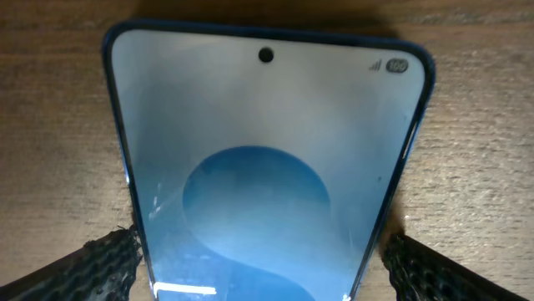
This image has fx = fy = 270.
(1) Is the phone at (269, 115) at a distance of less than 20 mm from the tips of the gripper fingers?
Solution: Nope
